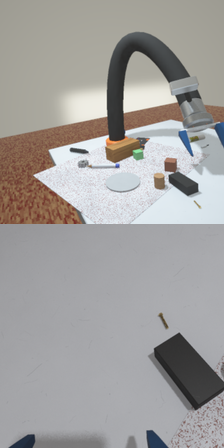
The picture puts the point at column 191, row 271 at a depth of 11 inches.
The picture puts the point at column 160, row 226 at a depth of 13 inches.
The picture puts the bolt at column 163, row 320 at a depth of 9 inches.
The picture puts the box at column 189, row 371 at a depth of 7 inches.
